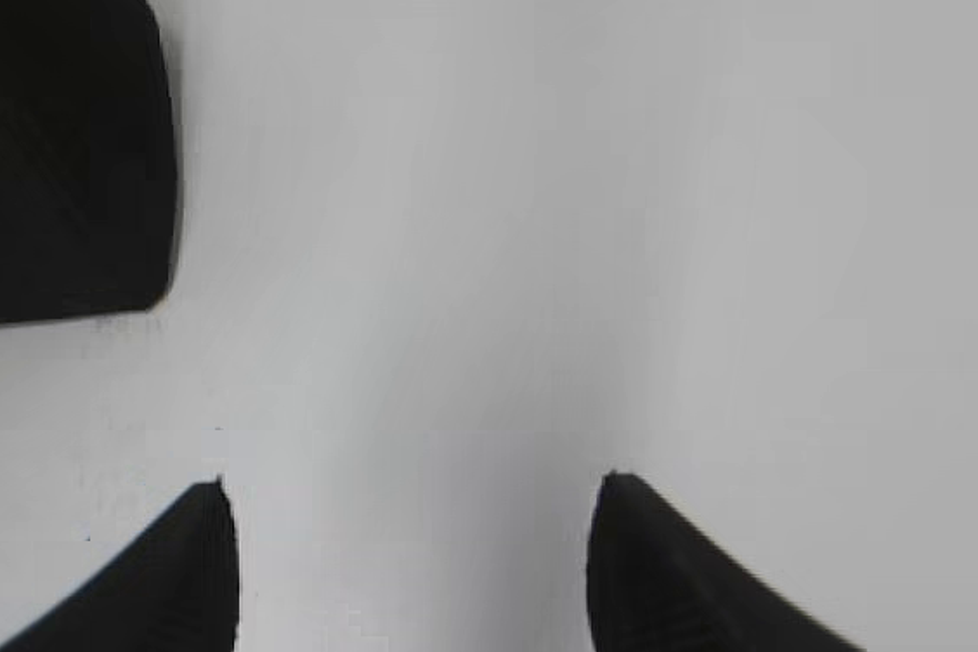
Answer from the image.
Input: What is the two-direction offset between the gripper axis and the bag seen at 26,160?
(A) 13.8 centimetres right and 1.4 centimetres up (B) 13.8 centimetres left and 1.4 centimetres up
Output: B
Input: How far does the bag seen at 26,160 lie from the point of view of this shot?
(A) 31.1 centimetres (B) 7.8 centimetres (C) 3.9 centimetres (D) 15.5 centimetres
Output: A
